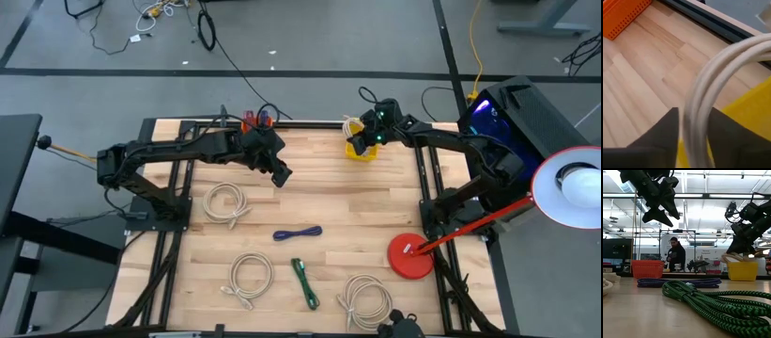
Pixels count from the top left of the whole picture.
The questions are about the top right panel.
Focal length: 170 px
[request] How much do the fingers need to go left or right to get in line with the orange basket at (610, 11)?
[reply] left 13.6 centimetres
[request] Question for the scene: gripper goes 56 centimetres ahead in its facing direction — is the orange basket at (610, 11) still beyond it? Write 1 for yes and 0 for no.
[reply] 0
